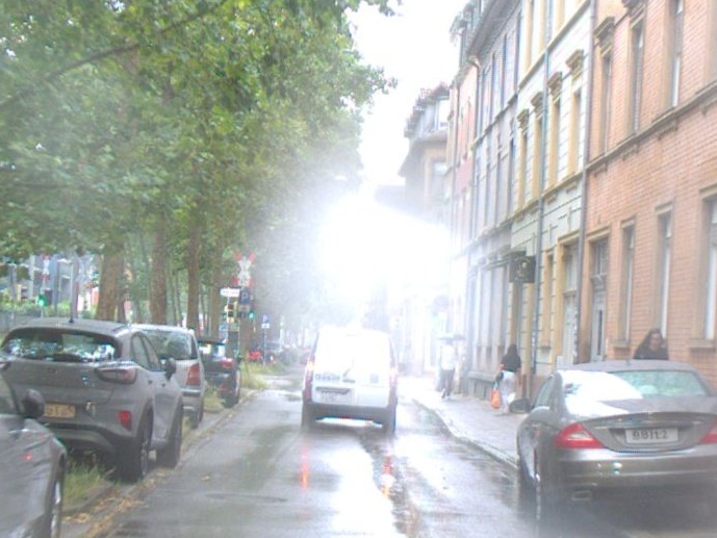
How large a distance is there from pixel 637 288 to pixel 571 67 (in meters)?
9.01

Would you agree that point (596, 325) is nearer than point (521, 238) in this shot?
Yes

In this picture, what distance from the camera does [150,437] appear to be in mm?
16676

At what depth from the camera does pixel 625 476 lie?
14.2m

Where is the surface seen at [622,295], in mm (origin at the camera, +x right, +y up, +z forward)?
(4513, -427, 28619)

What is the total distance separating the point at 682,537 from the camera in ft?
45.3

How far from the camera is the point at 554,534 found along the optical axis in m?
14.3

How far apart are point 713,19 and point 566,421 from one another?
1009 centimetres

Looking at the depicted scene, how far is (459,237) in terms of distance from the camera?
207ft

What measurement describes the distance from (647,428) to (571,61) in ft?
70.0

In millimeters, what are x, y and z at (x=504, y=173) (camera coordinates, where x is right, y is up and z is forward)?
(4146, 2589, 47750)

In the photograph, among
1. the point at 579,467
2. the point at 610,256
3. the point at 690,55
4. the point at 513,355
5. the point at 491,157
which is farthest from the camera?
the point at 491,157

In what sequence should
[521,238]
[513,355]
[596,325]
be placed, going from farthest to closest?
[521,238] > [513,355] > [596,325]

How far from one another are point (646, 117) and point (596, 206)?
4.61 meters

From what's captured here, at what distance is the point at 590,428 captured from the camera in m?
14.4

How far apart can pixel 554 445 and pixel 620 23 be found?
1683cm

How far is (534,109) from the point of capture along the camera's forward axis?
134 feet

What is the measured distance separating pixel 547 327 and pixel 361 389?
28.9 ft

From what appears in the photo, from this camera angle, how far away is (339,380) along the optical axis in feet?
98.7

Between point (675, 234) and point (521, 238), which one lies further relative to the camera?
point (521, 238)

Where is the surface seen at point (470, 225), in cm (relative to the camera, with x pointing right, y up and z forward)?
(377, 141, 5649)

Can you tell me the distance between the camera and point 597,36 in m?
31.9
